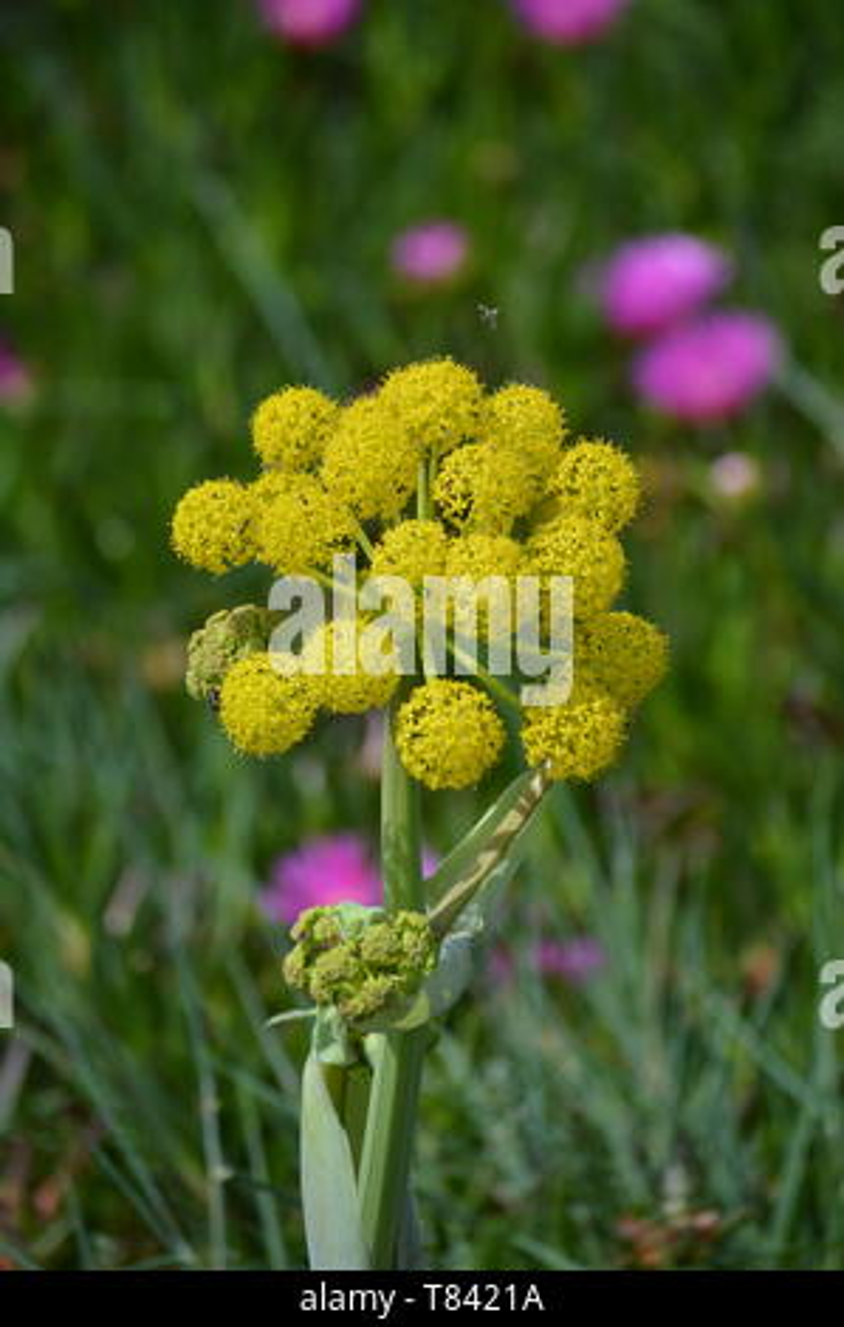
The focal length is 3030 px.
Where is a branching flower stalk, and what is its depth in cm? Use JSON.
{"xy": [436, 707], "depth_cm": 57.9}
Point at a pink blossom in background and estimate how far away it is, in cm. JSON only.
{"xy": [326, 876], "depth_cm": 104.8}
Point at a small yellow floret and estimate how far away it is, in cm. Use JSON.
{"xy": [371, 461], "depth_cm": 59.2}
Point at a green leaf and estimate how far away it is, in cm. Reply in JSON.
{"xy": [328, 1181], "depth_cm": 61.3}
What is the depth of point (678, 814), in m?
1.111
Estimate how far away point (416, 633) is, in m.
0.591
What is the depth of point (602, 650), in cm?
60.1
